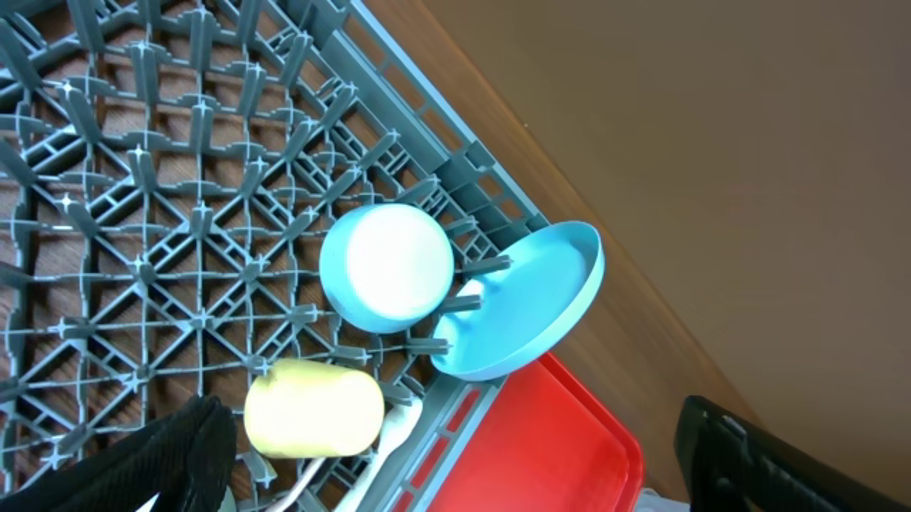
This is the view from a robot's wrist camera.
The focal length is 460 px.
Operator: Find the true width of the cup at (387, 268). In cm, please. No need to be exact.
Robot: ~11 centimetres
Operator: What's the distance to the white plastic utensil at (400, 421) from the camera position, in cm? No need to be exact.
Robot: ~42 centimetres
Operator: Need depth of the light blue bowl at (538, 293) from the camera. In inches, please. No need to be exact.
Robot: ~16 inches
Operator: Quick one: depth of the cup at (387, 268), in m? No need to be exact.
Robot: ~0.38 metres
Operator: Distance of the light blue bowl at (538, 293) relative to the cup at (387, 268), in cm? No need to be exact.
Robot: ~13 centimetres
